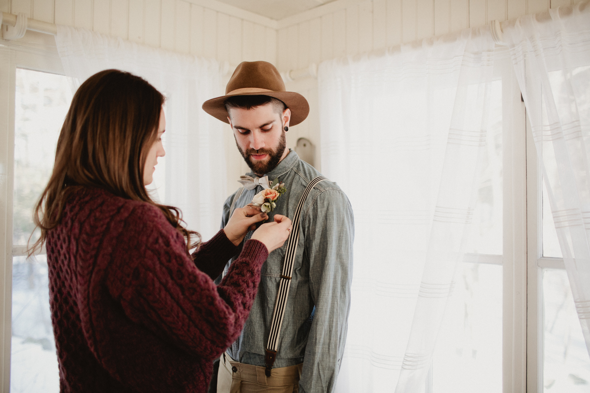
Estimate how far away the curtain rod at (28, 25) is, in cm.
179.8
